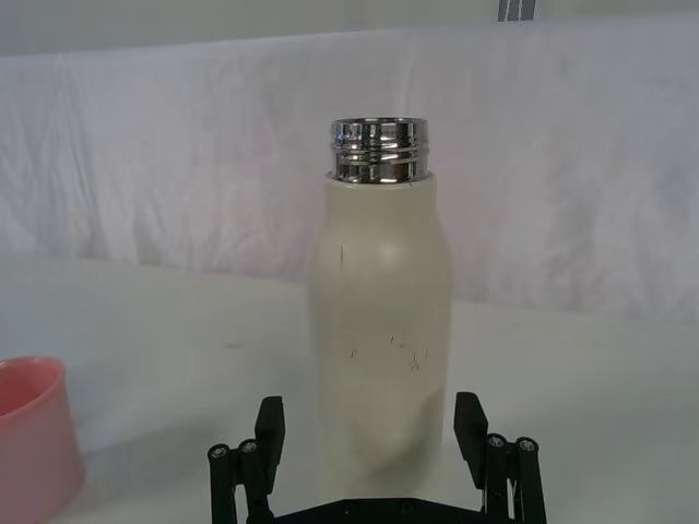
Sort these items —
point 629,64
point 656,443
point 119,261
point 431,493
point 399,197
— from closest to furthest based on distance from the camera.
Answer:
point 399,197
point 431,493
point 656,443
point 629,64
point 119,261

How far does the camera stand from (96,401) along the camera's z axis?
14.32 inches

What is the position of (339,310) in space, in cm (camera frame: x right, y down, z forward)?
(-0.6, 1.7, 17.3)

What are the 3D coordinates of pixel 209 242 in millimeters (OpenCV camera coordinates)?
(-231, -41, 681)

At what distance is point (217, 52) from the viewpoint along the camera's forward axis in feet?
1.862

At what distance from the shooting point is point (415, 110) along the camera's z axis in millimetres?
514

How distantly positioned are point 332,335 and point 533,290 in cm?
43.8

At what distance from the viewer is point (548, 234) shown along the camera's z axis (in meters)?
0.519

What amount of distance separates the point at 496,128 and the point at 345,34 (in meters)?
0.212

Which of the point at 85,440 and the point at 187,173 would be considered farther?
the point at 187,173

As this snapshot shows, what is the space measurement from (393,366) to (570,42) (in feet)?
1.442

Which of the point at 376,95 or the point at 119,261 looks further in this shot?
the point at 119,261

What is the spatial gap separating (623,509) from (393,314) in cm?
21.6

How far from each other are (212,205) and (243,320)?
0.242 m

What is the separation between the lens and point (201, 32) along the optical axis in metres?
0.810

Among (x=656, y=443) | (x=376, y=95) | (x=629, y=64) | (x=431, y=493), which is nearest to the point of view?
(x=431, y=493)

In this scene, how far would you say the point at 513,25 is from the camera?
461 mm

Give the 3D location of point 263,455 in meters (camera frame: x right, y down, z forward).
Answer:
(-0.032, 0.066, 0.151)

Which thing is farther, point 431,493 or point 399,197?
point 431,493

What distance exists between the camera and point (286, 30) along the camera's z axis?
76.5 centimetres

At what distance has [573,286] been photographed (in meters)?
0.532

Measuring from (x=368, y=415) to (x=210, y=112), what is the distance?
21.29 inches

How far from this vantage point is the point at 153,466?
0.299 metres
